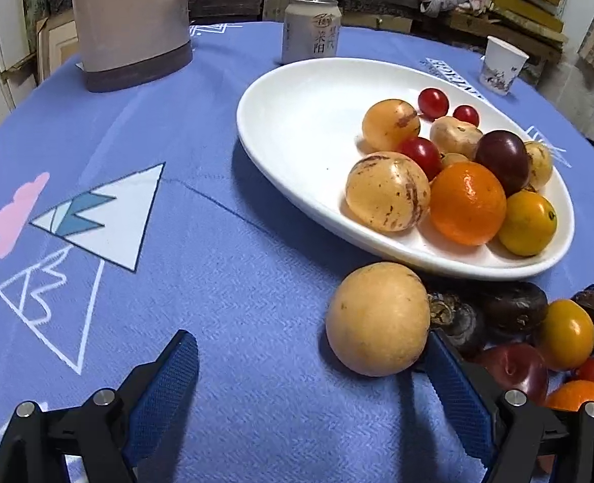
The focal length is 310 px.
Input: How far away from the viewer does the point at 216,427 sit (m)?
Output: 0.106 meters.
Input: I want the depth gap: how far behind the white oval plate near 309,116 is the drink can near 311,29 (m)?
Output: 0.046 meters.
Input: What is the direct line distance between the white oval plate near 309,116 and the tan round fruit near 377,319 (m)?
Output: 0.184 meters.
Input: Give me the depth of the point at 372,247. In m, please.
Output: 0.128 meters.
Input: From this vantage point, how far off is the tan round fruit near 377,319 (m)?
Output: 0.103 meters.
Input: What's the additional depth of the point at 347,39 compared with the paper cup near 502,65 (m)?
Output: 0.096 meters.
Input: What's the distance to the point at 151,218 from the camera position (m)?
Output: 0.173 meters.
